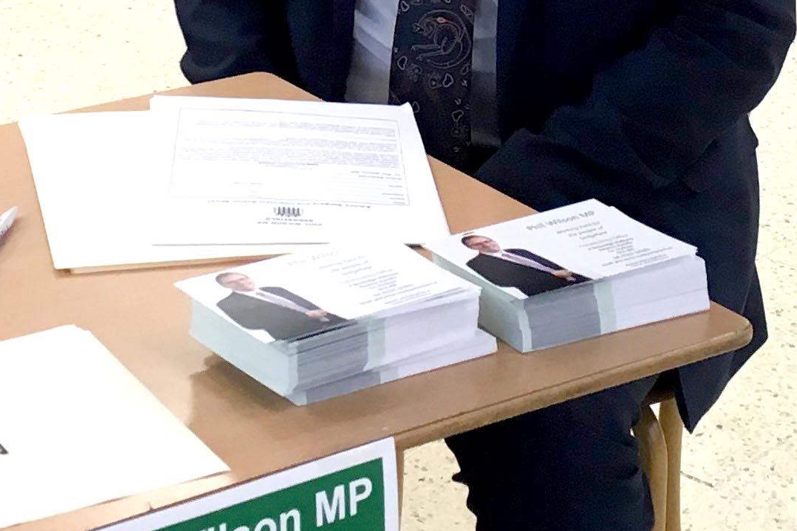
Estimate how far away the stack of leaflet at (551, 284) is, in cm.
142.3
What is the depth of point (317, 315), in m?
1.354
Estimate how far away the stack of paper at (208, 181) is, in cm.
163.3
